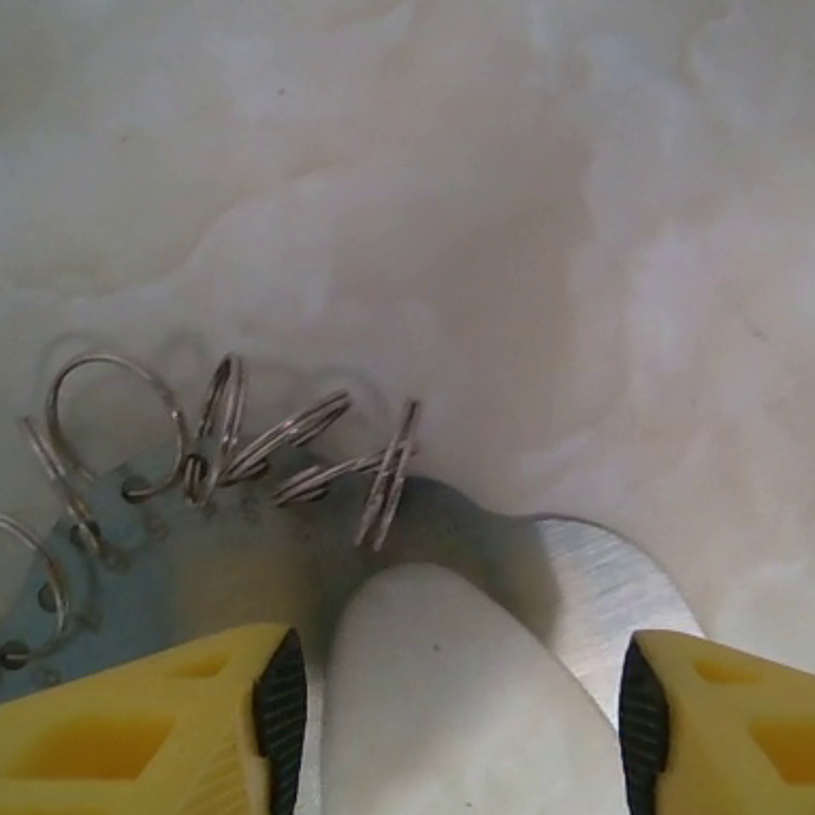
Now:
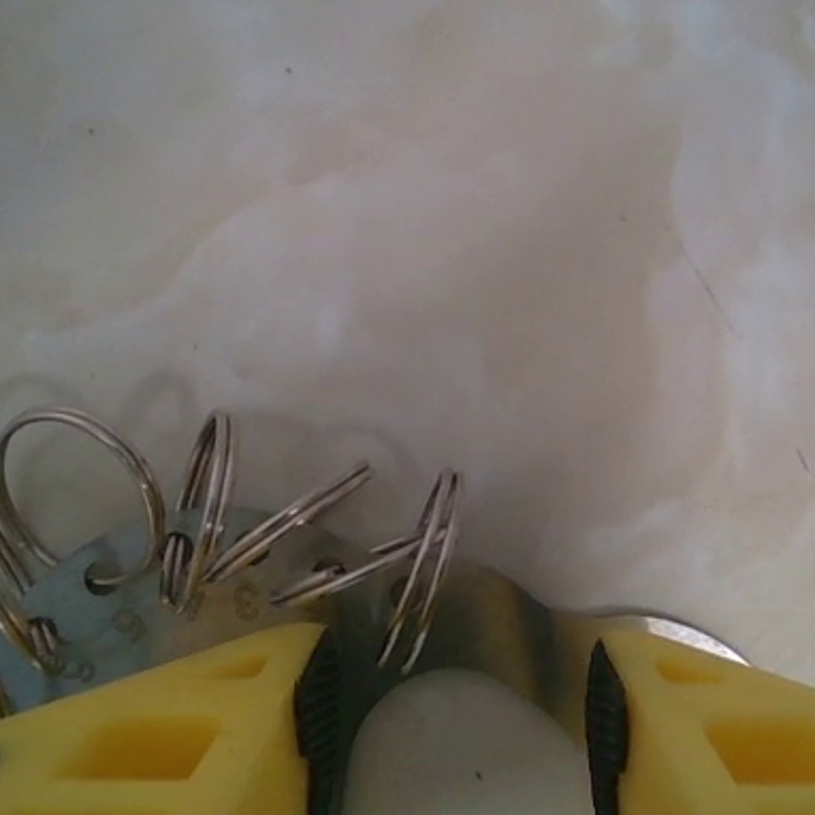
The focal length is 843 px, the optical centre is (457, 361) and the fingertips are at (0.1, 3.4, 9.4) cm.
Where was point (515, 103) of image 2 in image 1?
[462, 118]
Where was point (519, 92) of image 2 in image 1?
[465, 110]
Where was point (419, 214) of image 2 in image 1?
[386, 206]
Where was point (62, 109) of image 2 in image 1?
[99, 122]
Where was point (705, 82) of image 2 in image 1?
[613, 101]
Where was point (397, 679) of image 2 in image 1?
[371, 570]
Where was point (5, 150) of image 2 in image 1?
[54, 154]
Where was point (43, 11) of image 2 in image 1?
[83, 44]
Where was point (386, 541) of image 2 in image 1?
[358, 461]
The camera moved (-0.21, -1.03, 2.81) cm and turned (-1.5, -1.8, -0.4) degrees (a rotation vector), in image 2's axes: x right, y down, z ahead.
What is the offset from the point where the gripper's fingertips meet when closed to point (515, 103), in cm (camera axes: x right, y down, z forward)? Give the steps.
Match in image 1: (462, 118)
Lens distortion: small
With the camera's turn undone = (462, 118) rotated by (1.5, 1.8, 0.4) degrees = (490, 94)
Disparity in x = 490 - 515 = -25 px
Pixels from centre = 490 - 457 = 33 px
Depth = (focal length · move right - pixels from centre · move ahead) / disparity = (843 · (-0.21) - 33 · 2.81) / (-25) = (-177.03 - 92.73) / (-25) = -269.76 / (-25) = 10.8 cm
Right of the camera = (x - centre x) · depth / focal length = (515 - 457) · 10.8 / 843 = 0.7 cm
Down from the camera = (y - centre y) · depth / focal length = (103 - 361) · 10.8 / 843 = -3.3 cm
Offset = (right, down, depth) - fingertips = (0.7, -3.3, 10.8) - (0.1, 3.4, 9.4) = (0.6, -6.7, 1.4) cm
Between the fingers? no
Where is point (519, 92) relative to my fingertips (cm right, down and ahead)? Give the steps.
Match in image 1: (465, 110)
Lens distortion: small
With the camera's turn undone = (465, 110) rotated by (1.5, 1.8, 0.4) degrees = (494, 86)
Disparity in x = 494 - 519 = -25 px
Pixels from centre = 494 - 457 = 37 px
Depth = (focal length · move right - pixels from centre · move ahead) / disparity = (843 · (-0.21) - 37 · 2.81) / (-25) = (-177.03 - 103.97) / (-25) = -281 / (-25) = 11.2 cm
Right of the camera = (x - centre x) · depth / focal length = (519 - 457) · 11.2 / 843 = 0.8 cm
Down from the camera = (y - centre y) · depth / focal length = (92 - 361) · 11.2 / 843 = -3.6 cm
Offset = (right, down, depth) - fingertips = (0.8, -3.6, 11.2) - (0.1, 3.4, 9.4) = (0.7, -7.0, 1.8) cm
Between the fingers? no
